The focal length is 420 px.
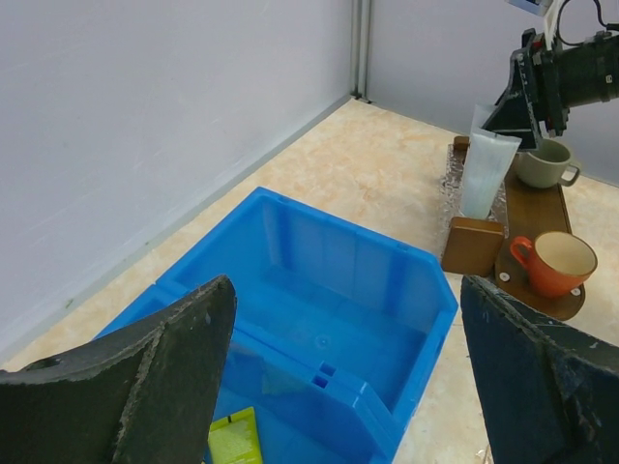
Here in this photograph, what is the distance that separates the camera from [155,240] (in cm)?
58.8

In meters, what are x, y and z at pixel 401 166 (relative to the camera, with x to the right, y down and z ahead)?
(0.149, -0.105, 0.662)

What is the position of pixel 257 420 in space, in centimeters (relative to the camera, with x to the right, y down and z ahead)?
(-4.7, 17.6, 39.2)

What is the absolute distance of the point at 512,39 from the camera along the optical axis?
0.653m

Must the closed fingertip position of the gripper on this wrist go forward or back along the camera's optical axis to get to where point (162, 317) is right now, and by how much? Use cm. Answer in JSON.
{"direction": "back", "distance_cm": 4.2}

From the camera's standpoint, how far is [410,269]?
39.5 cm

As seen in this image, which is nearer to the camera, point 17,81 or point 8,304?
point 17,81

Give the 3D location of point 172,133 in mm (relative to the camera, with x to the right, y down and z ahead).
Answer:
(-177, -128, 561)

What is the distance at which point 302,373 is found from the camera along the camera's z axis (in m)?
0.307

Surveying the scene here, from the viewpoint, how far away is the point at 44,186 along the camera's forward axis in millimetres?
458

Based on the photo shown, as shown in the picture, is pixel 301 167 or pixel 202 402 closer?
pixel 202 402

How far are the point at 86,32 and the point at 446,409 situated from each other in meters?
0.508

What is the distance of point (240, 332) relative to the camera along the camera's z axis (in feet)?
1.099

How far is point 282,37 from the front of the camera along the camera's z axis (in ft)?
2.130

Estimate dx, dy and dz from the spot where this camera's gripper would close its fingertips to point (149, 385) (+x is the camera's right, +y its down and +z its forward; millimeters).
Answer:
(-46, 12, -60)

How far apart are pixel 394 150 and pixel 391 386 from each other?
413mm

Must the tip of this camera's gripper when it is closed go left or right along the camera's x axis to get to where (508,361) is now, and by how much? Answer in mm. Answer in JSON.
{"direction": "right", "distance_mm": 36}

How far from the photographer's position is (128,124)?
0.505 meters

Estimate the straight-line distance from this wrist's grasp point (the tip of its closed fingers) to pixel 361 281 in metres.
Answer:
0.307

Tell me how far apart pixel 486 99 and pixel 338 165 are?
0.316 meters

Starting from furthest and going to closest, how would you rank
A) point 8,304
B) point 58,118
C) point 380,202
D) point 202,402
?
point 380,202
point 8,304
point 58,118
point 202,402

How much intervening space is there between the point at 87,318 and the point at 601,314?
0.584 m

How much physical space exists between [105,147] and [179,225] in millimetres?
151

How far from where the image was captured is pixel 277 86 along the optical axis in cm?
68.9

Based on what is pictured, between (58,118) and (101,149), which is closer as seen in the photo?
(58,118)

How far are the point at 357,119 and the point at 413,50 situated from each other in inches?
6.66

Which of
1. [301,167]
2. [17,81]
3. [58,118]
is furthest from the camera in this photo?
[301,167]
